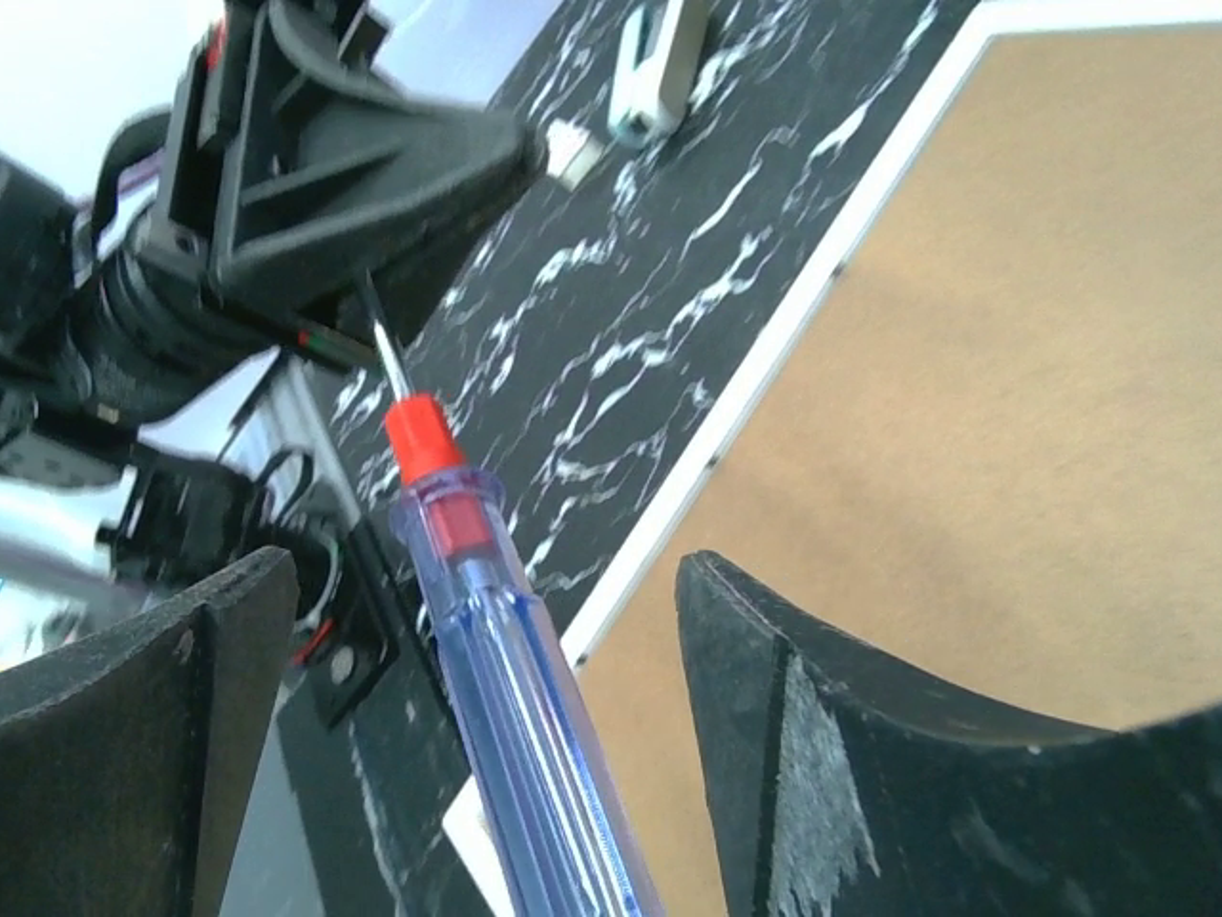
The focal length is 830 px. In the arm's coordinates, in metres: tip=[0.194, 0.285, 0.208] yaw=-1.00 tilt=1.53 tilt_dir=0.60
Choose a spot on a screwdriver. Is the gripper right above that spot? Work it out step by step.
Screwdriver: at (560, 826)
Going straight down, the gripper lands at: (481, 565)
Offset right in the picture ~ 0.010 m
Offset up in the picture ~ -0.046 m
Picture right, in the arm's axes = (cos(yaw), sin(yaw)) = (cos(-1.00), sin(-1.00)) = (0.540, -0.841)
Picture up, in the arm's axes = (-sin(yaw), cos(yaw)) = (0.841, 0.540)
Move = offset right * picture right + offset up * picture up = 0.010 * (0.540, -0.841) + (-0.046) * (0.841, 0.540) = (-0.033, -0.033) m
New position = tip + move = (0.194, 0.285) + (-0.033, -0.033) = (0.161, 0.252) m
Length of the move = sqrt((-0.033)**2 + (-0.033)**2) = 0.047 m
Lined up (within 0.02 m)? 0.047 >= 0.02, so no
